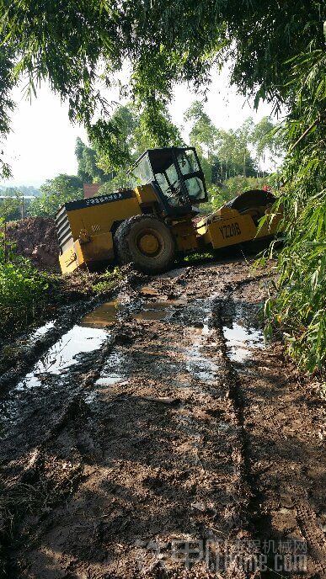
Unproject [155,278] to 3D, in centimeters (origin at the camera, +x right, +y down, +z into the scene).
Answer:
(-16, -23, 915)

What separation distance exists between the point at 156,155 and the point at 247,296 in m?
4.63

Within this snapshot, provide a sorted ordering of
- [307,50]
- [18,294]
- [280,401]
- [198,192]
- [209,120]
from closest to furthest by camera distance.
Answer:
1. [280,401]
2. [307,50]
3. [18,294]
4. [198,192]
5. [209,120]

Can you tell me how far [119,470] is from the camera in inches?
98.1

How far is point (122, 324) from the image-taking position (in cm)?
571

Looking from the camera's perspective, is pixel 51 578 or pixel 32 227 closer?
pixel 51 578

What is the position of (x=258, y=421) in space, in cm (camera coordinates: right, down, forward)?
(63, 87, 295)

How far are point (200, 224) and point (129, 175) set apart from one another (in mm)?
2147

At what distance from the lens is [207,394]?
3.42 m

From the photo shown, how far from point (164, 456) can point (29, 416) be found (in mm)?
1258

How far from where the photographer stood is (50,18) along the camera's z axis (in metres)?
4.80

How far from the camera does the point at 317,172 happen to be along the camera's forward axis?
3223 mm

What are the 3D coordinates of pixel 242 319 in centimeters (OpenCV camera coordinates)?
(100, 38, 564)

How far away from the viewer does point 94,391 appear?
364 centimetres

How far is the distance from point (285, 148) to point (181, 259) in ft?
24.8

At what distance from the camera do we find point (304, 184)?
3262 mm

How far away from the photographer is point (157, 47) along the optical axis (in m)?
6.67

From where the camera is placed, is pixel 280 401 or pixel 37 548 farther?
pixel 280 401

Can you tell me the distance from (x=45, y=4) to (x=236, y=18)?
207 cm

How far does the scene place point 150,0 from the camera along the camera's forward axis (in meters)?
5.10

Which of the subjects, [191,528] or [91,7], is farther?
[91,7]

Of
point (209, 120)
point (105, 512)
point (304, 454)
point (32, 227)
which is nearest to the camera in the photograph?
point (105, 512)

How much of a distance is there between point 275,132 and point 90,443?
8.60 ft
